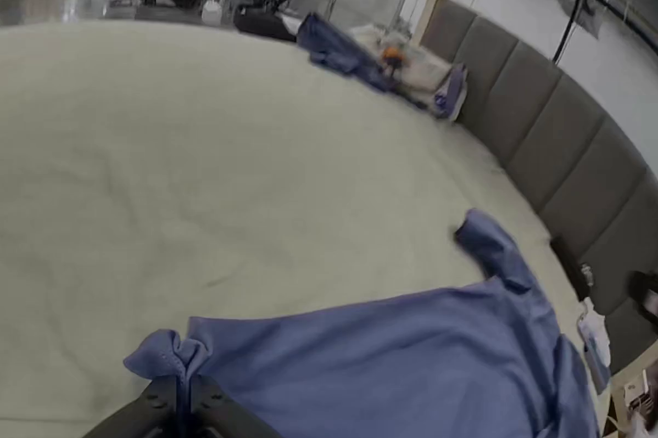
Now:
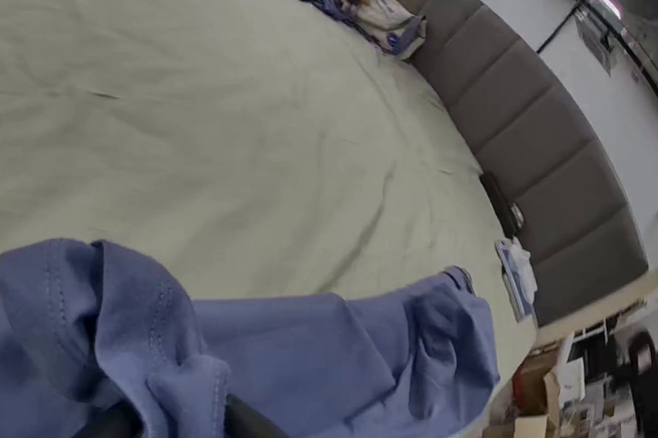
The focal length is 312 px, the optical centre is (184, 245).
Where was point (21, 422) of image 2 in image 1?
out of view
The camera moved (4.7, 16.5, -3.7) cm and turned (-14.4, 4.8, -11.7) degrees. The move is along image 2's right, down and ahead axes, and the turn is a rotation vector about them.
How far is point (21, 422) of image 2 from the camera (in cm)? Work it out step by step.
In image 1: out of view, so can't triangulate
Depth by eye ≈ 12.3 cm
